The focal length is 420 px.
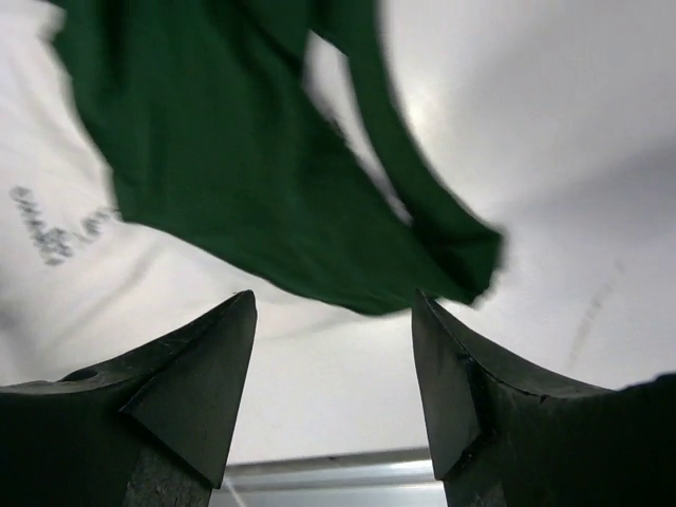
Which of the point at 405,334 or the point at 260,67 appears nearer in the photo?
the point at 260,67

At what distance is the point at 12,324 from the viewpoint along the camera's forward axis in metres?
0.529

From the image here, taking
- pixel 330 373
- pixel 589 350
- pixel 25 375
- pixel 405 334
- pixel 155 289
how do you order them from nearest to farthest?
pixel 589 350 < pixel 405 334 < pixel 330 373 < pixel 155 289 < pixel 25 375

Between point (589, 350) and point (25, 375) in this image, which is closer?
point (589, 350)

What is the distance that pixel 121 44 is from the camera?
10.23 inches

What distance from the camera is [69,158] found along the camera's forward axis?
1.088ft

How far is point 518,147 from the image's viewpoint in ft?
0.611

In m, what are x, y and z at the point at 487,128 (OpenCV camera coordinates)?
(0.065, -0.056, 0.190)

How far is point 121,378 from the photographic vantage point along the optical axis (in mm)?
72

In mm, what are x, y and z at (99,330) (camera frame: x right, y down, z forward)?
(-252, 80, 420)

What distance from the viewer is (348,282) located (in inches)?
9.13

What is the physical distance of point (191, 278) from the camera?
1.035ft

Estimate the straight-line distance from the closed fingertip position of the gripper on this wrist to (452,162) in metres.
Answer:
0.099

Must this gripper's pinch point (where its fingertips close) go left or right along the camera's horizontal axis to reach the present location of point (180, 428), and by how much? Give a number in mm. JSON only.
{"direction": "left", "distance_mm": 29}

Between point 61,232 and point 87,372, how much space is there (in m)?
0.382

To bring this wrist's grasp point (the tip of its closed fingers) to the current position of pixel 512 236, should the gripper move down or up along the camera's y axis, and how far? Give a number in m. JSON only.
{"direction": "up", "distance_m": 0.026}

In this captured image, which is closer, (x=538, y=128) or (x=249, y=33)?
(x=538, y=128)

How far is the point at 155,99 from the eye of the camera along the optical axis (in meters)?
0.258

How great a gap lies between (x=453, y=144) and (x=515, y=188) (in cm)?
3.6

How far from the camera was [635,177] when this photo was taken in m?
0.169

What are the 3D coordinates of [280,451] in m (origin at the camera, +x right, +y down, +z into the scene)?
(-0.056, 0.168, 0.346)

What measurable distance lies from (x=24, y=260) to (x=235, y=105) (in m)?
0.371

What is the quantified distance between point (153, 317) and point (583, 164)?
1.119ft

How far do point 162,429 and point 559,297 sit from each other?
0.185 meters

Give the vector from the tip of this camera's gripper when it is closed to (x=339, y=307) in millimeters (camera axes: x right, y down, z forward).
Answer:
(1, 17, 112)

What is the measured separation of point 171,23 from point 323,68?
0.097 meters

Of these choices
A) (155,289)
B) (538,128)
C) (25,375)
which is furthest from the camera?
(25,375)
